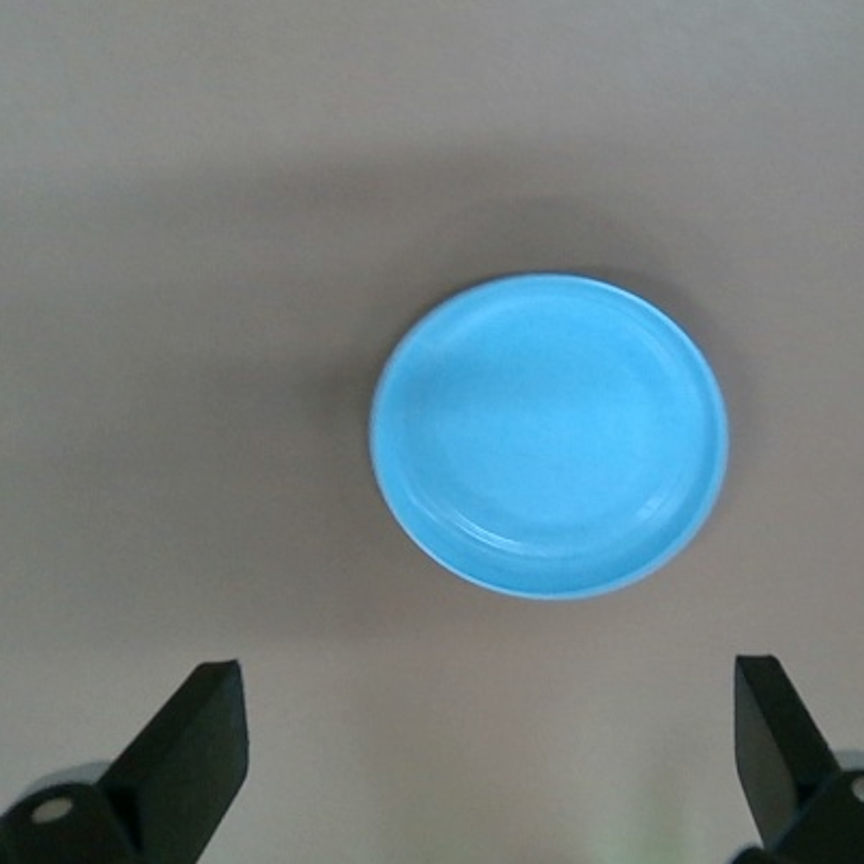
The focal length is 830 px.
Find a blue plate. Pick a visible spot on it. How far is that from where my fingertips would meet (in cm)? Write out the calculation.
Where the fingertips would meet: at (489, 673), depth ≈ 16.4 cm
Blue plate: at (551, 441), depth ≈ 48.8 cm
Ahead = object depth - fingertip depth = 48.8 - 16.4 = 32.4 cm
Right of the fingertips ≈ 1.5 cm
Down from the fingertips ≈ -1.8 cm
Distance = √(ahead² + right² + down²) = √(32.4² + 1.5² + (-1.8)²) = 32.5 cm
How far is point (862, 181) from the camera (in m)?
0.437
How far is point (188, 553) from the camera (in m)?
0.521
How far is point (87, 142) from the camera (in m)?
0.439
